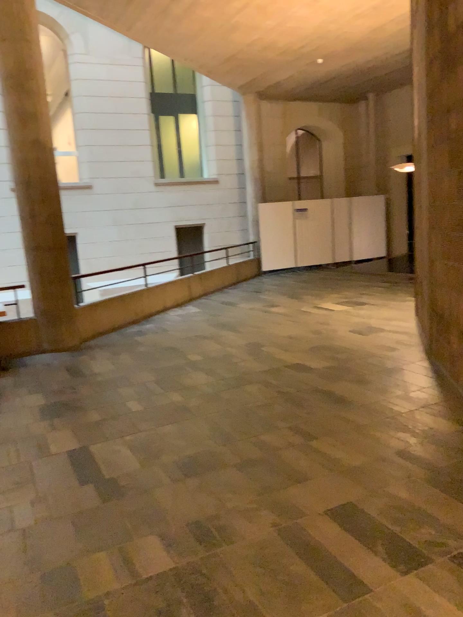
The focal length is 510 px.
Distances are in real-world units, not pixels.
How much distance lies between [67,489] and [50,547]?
59cm

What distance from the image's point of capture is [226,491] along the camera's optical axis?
118 inches

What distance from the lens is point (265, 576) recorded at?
228 cm

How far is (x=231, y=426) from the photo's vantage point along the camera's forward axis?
396 centimetres

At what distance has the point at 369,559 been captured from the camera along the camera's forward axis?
7.68 feet

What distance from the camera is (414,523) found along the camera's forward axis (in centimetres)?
257

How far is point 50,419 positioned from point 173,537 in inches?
86.4

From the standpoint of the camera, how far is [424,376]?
15.3 feet

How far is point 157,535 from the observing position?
2.63m

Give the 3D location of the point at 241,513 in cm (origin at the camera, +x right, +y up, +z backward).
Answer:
(5, -111, -277)

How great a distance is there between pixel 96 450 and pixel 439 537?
2329mm

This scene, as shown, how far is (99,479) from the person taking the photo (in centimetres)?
327

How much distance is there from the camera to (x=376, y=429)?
370 centimetres

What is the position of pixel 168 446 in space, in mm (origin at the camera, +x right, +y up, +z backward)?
(-457, -1000, -3689)

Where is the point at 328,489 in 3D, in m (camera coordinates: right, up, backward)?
(0.55, -1.05, -2.95)
